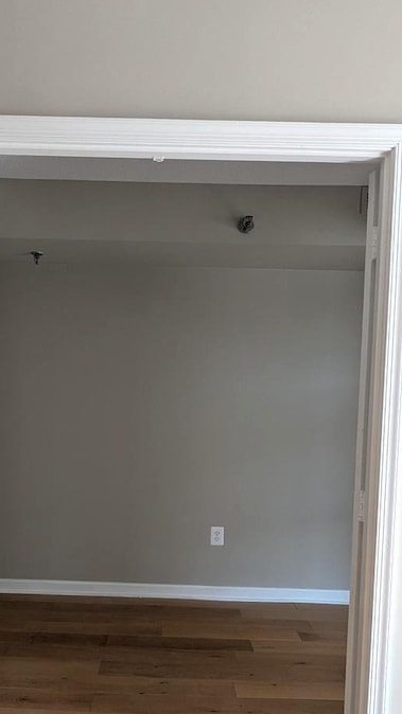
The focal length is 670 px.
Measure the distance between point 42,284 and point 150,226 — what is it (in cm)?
104

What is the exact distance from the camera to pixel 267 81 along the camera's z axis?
2034mm

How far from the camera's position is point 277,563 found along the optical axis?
4314 millimetres

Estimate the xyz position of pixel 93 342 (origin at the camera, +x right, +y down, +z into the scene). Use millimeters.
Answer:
(-696, -85, 4326)

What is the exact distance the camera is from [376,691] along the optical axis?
1.92 meters

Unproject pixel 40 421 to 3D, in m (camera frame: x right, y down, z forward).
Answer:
(-1.05, 0.42, 4.29)

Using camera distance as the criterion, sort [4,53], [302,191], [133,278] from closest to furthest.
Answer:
1. [4,53]
2. [302,191]
3. [133,278]

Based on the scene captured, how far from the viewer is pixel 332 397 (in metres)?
4.41

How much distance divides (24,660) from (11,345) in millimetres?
1989

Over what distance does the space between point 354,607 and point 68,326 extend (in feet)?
9.21

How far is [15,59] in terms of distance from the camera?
2001 millimetres

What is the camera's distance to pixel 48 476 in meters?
4.28

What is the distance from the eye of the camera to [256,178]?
107 inches

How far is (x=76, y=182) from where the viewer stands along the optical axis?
3.65 meters

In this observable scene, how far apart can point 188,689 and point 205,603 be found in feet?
3.99

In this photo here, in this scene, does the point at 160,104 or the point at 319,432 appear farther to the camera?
the point at 319,432

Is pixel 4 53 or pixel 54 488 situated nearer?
pixel 4 53

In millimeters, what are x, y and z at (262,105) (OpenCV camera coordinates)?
(173, -715, 2032)

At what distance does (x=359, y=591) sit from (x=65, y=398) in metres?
2.69

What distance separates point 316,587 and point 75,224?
2740mm

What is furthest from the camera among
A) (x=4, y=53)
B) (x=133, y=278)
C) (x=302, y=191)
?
(x=133, y=278)

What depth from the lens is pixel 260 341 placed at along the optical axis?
437 centimetres
